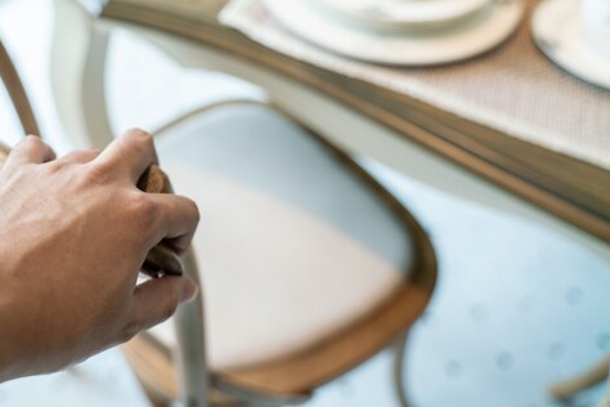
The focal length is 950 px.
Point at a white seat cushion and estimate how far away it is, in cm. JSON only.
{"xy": [278, 233], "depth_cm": 116.4}
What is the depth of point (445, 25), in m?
0.982
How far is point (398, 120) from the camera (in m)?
0.912
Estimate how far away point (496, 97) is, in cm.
92.6
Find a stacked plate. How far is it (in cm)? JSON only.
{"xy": [377, 16], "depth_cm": 97.7}
